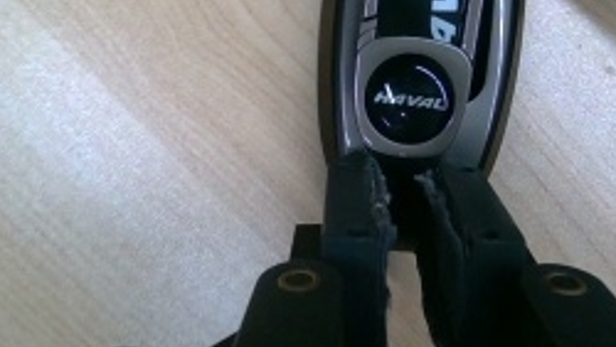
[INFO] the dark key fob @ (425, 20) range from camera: 8.6 centimeters
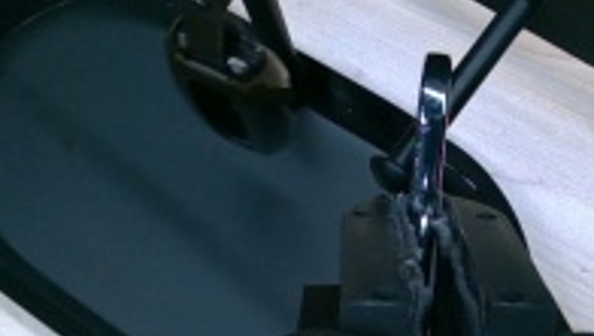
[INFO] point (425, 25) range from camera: 32.0 centimeters
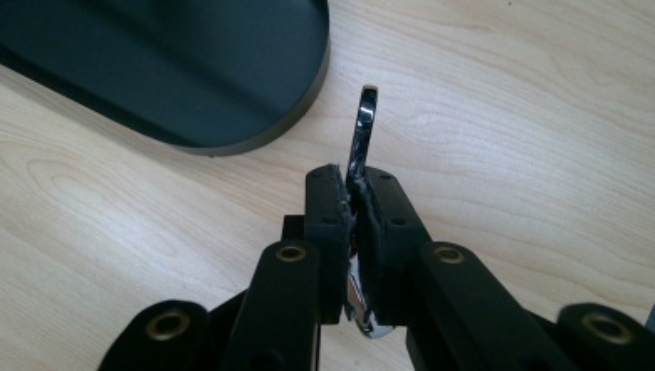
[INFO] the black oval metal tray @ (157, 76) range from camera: 24.8 centimeters
